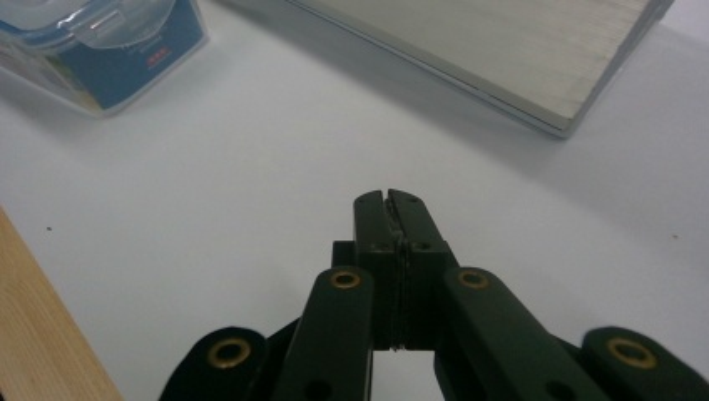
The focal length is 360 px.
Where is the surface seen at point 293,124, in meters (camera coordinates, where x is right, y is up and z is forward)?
(-0.041, 0.051, 0.244)

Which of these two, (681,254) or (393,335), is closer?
(393,335)

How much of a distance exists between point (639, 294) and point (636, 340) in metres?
0.15

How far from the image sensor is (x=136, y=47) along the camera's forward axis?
24.5 cm

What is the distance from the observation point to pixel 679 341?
160 millimetres

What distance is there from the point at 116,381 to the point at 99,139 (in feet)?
0.53

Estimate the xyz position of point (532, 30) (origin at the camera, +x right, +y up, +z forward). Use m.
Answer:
(0.128, 0.122, 0.259)

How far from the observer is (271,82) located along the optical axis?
268mm

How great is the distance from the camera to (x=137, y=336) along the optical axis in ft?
0.58

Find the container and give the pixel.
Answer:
(101,45)

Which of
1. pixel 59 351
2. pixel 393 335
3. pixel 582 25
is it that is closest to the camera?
pixel 393 335

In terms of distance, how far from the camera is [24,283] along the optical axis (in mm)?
195

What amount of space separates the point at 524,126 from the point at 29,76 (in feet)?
1.15

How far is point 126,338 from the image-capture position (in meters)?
0.18

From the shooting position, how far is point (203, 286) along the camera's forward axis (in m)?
0.19

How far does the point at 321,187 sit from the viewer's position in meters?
0.22

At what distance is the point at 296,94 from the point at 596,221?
0.665 ft

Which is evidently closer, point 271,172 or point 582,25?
point 271,172
